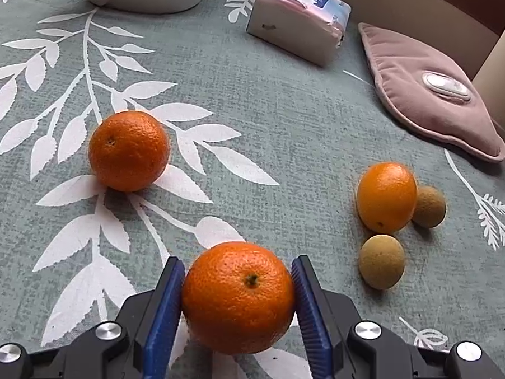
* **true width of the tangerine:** 4 cm
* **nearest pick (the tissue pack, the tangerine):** the tangerine
